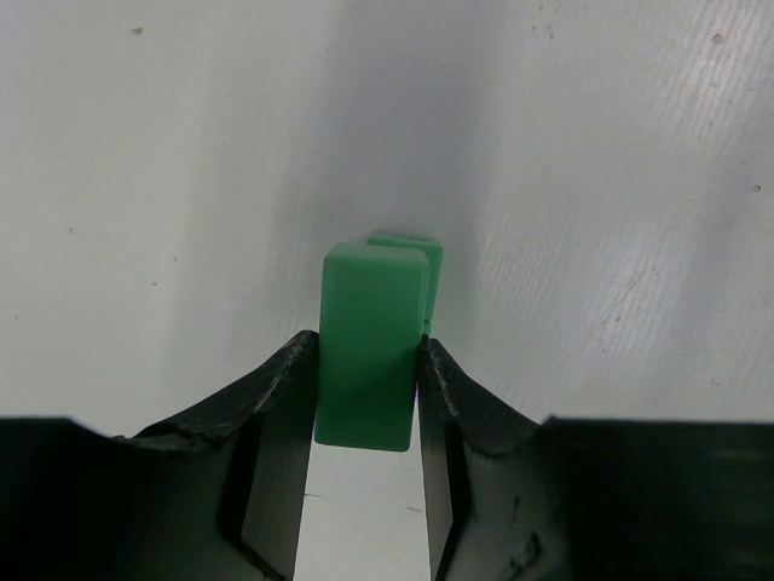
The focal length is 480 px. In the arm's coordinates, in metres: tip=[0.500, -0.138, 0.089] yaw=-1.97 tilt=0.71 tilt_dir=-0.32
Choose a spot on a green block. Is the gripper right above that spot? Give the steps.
Green block: pixel (370, 328)
Going straight down, the gripper lands at: (367, 348)
Gap right in the image ≈ 0.002 m
Gap up in the image ≈ 0.010 m
Image right, in the arm's axes = (cos(yaw), sin(yaw)) = (cos(-1.97), sin(-1.97)) = (-0.389, -0.921)
Image up, in the arm's axes = (-sin(yaw), cos(yaw)) = (0.921, -0.389)
Move = gap right · image right + gap up · image up = 0.002 · (-0.389, -0.921) + 0.010 · (0.921, -0.389) = (0.008, -0.006) m
New position = tip + move = (0.500, -0.138) + (0.008, -0.006) = (0.508, -0.144) m
Length of the move = √(0.008² + (-0.006)²) = 0.010 m
Lined up (within 0.02 m)? 0.010 < 0.02, so yes
